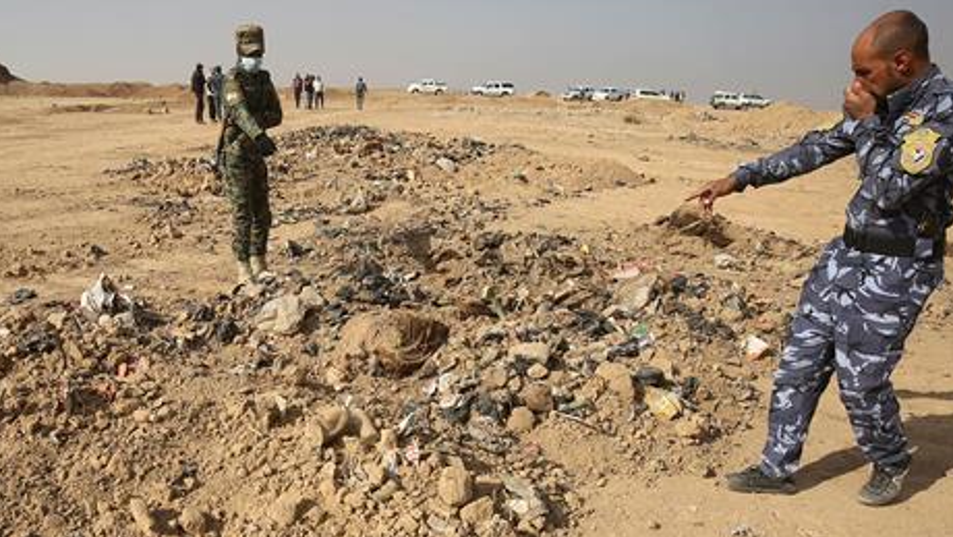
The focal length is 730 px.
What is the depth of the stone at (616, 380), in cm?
355.3
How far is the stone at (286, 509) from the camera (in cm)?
265.8
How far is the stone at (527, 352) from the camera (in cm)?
378.7
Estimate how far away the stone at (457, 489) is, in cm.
269.5
